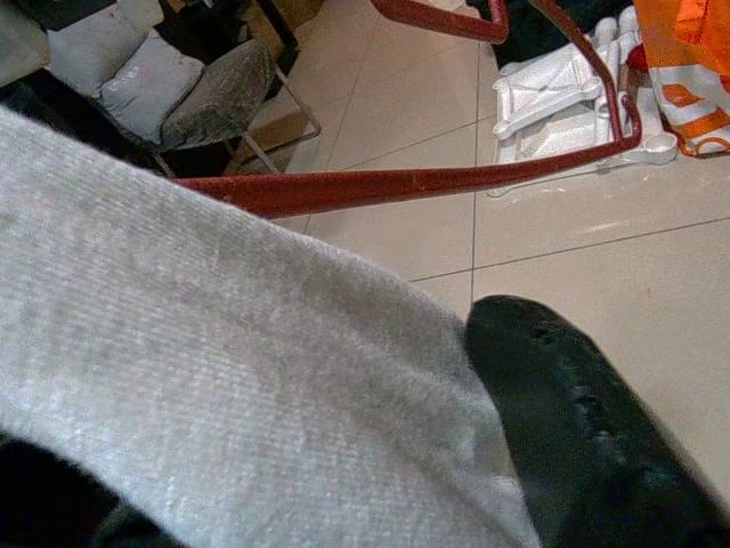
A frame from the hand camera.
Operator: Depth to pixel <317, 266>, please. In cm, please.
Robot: About 7.2cm
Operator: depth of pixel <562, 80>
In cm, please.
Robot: About 107.4cm
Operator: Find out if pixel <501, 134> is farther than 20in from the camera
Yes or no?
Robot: Yes
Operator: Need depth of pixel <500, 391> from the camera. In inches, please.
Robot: About 3.4in
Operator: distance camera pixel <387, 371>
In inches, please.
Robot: About 3.1in
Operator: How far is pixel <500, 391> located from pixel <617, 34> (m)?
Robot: About 1.260m
